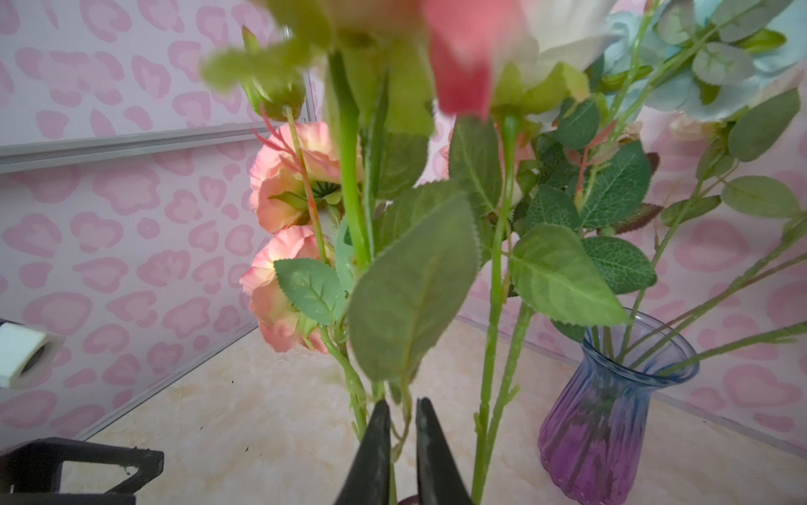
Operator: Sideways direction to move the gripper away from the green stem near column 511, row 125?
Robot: left
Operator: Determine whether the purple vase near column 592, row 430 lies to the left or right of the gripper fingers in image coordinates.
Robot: right
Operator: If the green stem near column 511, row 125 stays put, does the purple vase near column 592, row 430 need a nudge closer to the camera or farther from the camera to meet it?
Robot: closer
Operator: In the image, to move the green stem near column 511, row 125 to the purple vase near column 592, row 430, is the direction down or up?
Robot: down
